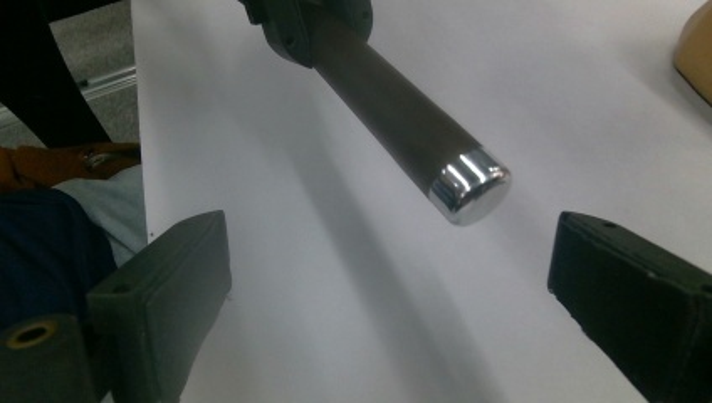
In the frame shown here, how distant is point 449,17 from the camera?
240 mm

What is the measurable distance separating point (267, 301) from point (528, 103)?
0.565ft

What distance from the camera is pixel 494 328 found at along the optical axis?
15.1 cm

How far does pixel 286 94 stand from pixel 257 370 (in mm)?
151

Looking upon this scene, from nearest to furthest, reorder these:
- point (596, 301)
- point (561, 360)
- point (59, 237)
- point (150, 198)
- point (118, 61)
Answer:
point (596, 301)
point (561, 360)
point (150, 198)
point (59, 237)
point (118, 61)

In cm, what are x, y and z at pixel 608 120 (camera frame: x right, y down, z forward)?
(13.5, -4.3, 19.3)

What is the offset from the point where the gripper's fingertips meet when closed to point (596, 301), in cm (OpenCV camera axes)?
(4.4, 1.5, -3.4)

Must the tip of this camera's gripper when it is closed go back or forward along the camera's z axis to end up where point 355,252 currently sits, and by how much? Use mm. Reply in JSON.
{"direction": "forward", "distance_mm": 58}

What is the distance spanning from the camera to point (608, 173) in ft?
0.59

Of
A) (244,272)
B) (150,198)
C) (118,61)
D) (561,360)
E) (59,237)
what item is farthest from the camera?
(118,61)

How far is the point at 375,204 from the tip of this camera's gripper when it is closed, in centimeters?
6.9

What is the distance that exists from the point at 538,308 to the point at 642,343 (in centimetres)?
9.0

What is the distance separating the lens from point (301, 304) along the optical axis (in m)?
0.16

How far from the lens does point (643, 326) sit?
6.7cm

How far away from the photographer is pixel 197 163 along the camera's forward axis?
0.20m

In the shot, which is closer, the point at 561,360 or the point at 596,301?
the point at 596,301

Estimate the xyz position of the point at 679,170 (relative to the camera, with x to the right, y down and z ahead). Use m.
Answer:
(0.157, -0.015, 0.176)

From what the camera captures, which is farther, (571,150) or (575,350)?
(571,150)

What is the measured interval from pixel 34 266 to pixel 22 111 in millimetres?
224

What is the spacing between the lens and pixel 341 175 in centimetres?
19.1

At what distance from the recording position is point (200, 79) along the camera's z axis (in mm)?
231

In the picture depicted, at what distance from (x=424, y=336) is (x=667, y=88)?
0.19 m

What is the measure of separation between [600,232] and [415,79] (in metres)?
0.16

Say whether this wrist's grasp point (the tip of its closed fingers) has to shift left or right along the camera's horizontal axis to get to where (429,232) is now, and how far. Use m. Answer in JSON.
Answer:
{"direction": "right", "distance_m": 0.026}

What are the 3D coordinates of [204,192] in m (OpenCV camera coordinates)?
(-0.080, -0.005, 0.192)

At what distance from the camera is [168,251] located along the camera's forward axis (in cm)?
7.2

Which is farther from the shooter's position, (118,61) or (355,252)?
(118,61)
